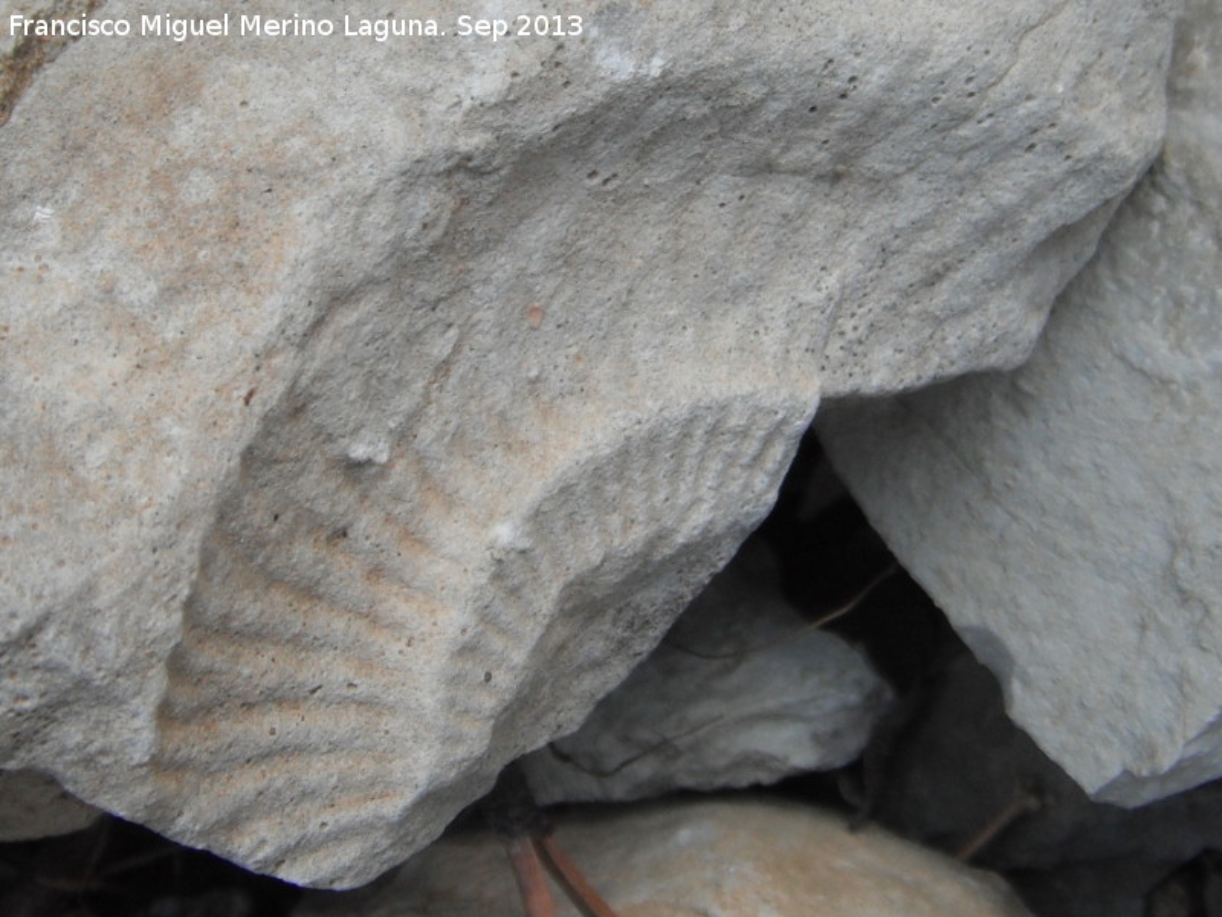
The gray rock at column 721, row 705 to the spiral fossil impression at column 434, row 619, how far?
Around 8.2 cm.
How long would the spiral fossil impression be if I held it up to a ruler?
Around 8.5 cm.
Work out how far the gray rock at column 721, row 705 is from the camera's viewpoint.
Around 29.6 cm.
